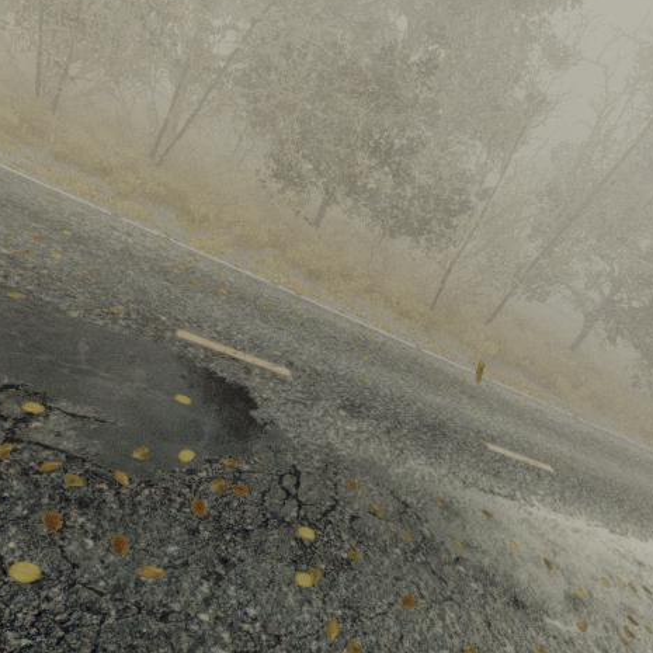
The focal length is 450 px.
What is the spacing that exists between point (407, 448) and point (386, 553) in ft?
6.17

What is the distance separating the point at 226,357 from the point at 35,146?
7.68 m

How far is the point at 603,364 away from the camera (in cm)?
2495

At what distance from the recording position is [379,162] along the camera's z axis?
42.5 ft

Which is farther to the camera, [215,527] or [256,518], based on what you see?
[256,518]

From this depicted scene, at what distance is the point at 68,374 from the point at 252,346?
2473 millimetres

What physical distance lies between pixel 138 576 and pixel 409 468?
336 centimetres

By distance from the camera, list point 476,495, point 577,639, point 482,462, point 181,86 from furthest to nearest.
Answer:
1. point 181,86
2. point 482,462
3. point 476,495
4. point 577,639

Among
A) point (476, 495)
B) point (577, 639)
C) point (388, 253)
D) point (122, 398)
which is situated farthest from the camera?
point (388, 253)

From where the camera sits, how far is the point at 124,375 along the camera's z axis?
13.8 ft

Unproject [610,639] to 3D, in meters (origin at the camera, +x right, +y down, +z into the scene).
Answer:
(2.89, 3.20, 4.50)

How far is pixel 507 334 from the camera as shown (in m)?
17.6

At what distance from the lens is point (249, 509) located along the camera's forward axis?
11.8ft

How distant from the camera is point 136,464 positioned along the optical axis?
11.2 ft

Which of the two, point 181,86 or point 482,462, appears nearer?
point 482,462

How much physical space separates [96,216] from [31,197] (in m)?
0.92

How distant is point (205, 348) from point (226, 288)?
7.56 ft

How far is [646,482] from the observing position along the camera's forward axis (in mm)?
9752

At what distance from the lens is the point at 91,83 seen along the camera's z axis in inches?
782

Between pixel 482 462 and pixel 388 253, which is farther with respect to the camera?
pixel 388 253

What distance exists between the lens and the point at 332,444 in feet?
16.2

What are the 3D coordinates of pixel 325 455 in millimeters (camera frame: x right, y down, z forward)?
(-17, 1371, 4689)

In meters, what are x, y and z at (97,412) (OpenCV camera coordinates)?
(-1.88, 0.71, 3.66)
